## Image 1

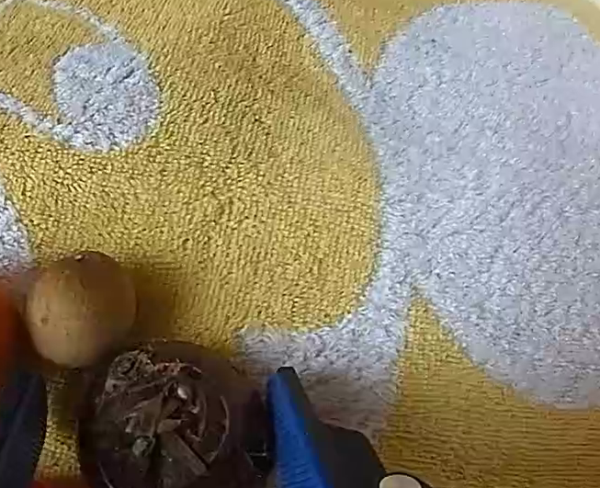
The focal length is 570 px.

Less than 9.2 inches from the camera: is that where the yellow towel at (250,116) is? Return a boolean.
True
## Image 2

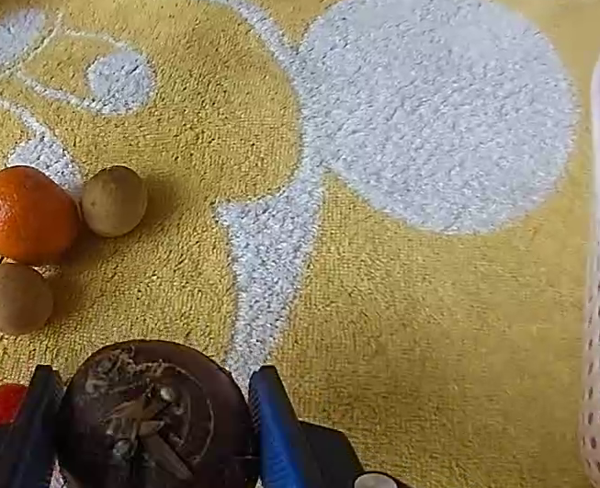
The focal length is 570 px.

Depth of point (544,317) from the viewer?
7.5 inches.
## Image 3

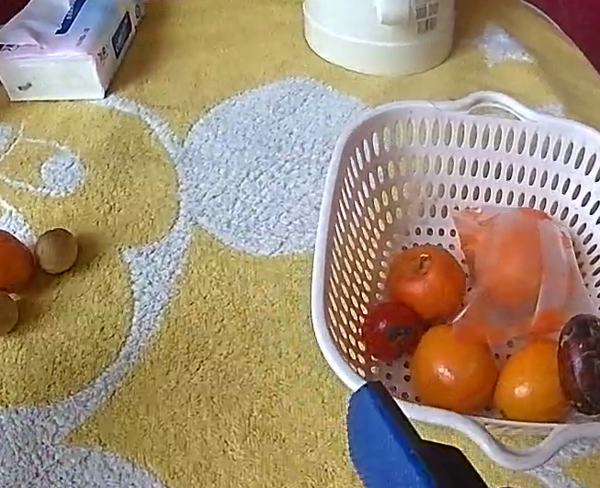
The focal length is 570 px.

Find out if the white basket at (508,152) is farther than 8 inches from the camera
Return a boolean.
True
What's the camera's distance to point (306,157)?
13.9 inches.
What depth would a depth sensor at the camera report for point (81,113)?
15.9 inches.
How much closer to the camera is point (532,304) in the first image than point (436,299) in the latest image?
4.3 inches.
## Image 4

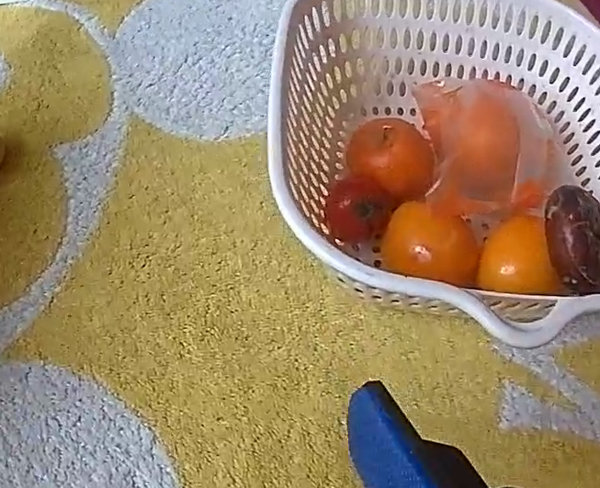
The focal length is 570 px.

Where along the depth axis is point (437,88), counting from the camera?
10.2 inches.
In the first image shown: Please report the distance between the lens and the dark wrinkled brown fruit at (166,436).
4.0 inches.
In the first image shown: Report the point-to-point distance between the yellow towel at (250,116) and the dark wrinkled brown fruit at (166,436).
3.7 inches.
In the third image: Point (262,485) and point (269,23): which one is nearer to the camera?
Point (262,485).
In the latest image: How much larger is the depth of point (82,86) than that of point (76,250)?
1.9 inches.
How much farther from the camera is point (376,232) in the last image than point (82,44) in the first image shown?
2.7 inches.
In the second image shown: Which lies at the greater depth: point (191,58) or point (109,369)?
Point (191,58).
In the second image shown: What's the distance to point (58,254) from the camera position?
7.6 inches.
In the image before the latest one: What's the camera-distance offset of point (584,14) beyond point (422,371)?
23.0 inches.
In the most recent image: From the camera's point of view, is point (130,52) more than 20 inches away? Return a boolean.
False
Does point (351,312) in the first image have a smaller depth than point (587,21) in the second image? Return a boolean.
True
